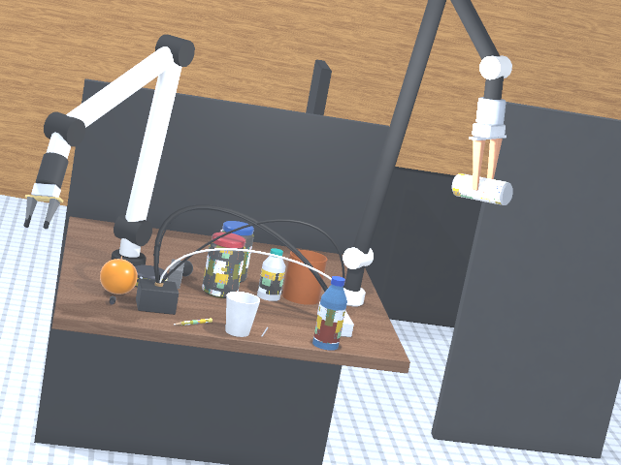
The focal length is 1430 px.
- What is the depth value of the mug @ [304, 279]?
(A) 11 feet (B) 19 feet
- A
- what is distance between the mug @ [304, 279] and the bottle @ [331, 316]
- 1 foot
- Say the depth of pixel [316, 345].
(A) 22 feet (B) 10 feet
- B
